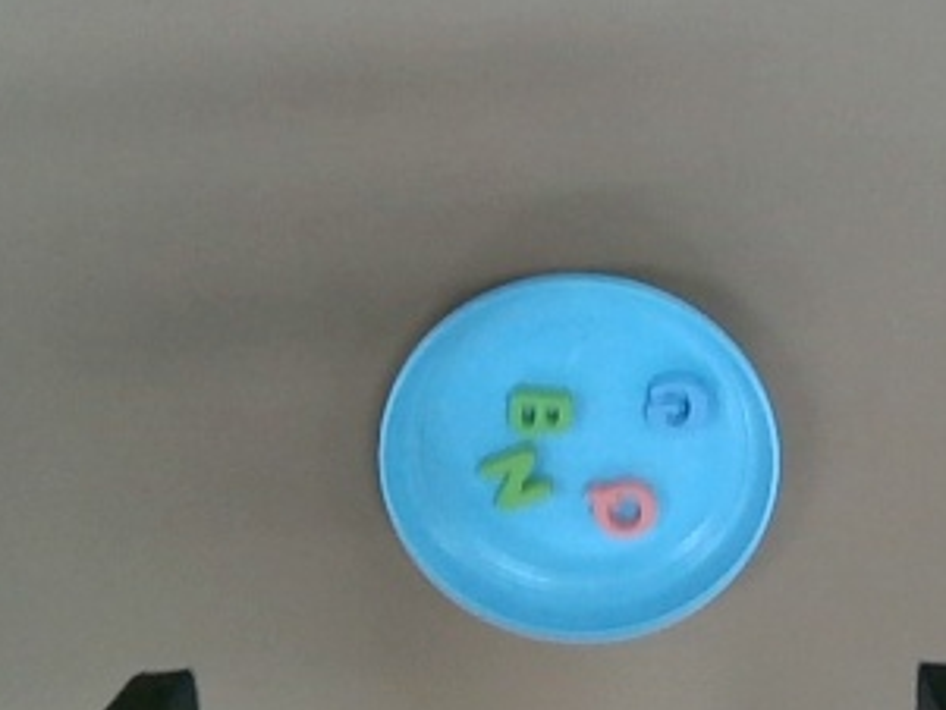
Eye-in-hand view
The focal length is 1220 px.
### the blue plate how wide
[cm]
About 19.7 centimetres.

